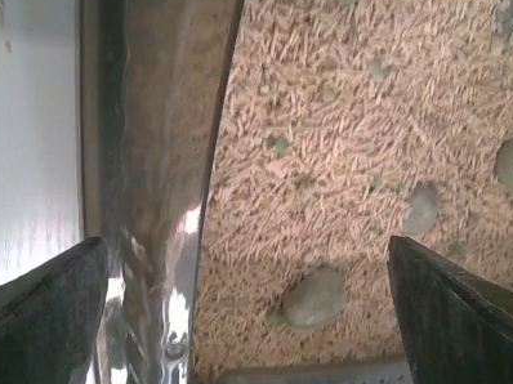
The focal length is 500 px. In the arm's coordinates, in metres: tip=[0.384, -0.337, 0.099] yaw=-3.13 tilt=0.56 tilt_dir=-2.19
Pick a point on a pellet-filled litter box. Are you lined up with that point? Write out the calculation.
Pellet-filled litter box: pixel (423, 19)
Where the gripper would land: (200, 183)
Gap right in the image ≈ 0.098 m
Gap up in the image ≈ 0.056 m
Image right, in the arm's axes = (cos(yaw), sin(yaw)) = (cos(-3.13), sin(-3.13)) = (-1.000, -0.012)
Image up, in the arm's axes = (-sin(yaw), cos(yaw)) = (0.012, -1.000)
Move = gap right × image right + gap up × image up = 0.098 × (-1.000, -0.012) + 0.056 × (0.012, -1.000) = (-0.097, -0.057) m
Target = tip + move = (0.384, -0.337) + (-0.097, -0.057) = (0.287, -0.394) m
Length of the move = √((-0.097)² + (-0.057)²) = 0.113 m
Lined up (within 0.02 m)? 0.113 ≥ 0.02, so no
